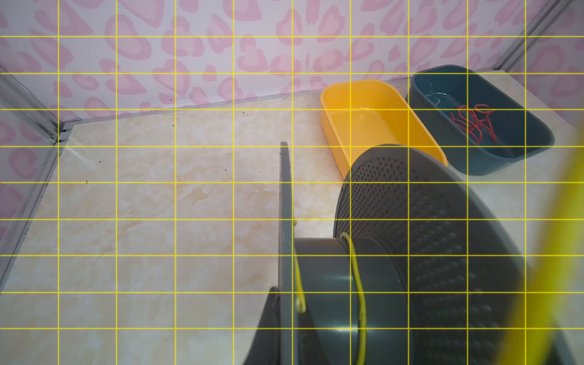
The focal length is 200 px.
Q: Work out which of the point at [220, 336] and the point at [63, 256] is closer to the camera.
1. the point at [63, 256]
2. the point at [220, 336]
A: 2.
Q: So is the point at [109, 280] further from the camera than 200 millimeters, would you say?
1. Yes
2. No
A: 1.
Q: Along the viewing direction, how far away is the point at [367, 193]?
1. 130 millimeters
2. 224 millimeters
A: 1.
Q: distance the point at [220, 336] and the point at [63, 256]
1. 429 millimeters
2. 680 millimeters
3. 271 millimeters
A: 3.
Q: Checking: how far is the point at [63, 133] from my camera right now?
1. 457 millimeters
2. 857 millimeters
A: 1.
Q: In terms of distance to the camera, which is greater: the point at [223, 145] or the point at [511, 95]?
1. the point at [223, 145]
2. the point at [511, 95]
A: 2.
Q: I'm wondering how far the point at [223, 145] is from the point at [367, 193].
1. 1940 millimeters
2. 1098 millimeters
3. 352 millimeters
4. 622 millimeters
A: 3.
